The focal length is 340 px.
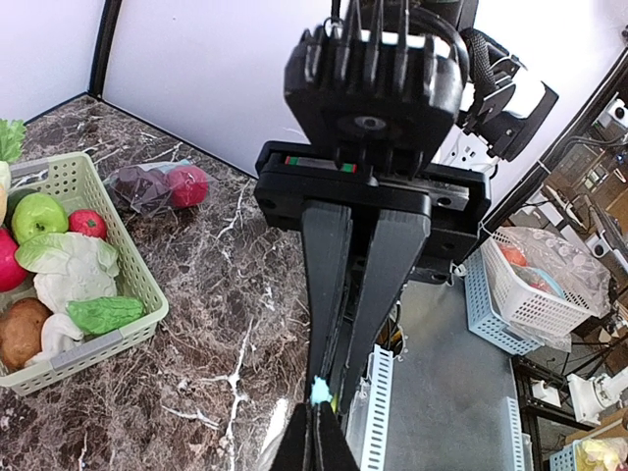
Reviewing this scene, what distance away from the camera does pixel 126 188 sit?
450 mm

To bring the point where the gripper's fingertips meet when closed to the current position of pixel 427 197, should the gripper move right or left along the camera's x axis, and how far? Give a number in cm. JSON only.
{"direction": "right", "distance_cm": 4.4}

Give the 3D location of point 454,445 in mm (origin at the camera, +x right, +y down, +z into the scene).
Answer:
(252, 353, 455)

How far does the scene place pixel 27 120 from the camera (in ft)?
1.703

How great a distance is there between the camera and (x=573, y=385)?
67.4 cm

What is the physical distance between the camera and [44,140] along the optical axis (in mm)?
491

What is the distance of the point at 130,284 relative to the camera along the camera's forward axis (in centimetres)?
39.4

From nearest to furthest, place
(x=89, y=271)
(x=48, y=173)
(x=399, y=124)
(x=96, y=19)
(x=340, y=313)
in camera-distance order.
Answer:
1. (x=399, y=124)
2. (x=340, y=313)
3. (x=89, y=271)
4. (x=48, y=173)
5. (x=96, y=19)

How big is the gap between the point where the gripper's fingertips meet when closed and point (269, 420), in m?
0.339

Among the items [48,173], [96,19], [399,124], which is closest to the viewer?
[399,124]

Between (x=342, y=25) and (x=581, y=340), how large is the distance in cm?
388.0

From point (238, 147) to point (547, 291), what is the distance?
73.2 centimetres

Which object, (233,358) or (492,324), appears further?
(492,324)

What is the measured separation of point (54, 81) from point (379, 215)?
0.793 m

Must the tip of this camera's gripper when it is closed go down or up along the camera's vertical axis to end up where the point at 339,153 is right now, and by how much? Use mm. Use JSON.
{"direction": "up", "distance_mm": 77}

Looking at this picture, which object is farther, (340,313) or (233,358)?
(233,358)

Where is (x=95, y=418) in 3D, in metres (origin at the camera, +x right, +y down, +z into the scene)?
(-0.230, 0.199, 0.282)

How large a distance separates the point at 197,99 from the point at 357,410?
68.8 centimetres

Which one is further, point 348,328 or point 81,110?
point 81,110

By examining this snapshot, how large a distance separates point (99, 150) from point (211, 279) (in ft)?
1.130

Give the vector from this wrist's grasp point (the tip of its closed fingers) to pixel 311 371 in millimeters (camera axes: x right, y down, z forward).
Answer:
(0, -4, 25)

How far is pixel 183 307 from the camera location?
433 mm

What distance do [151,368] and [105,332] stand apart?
9.8 cm

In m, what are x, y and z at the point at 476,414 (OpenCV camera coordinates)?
(0.325, 0.338, 0.523)

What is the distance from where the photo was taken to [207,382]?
37.8cm

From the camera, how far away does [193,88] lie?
0.675 metres

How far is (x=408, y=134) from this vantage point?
0.231 ft
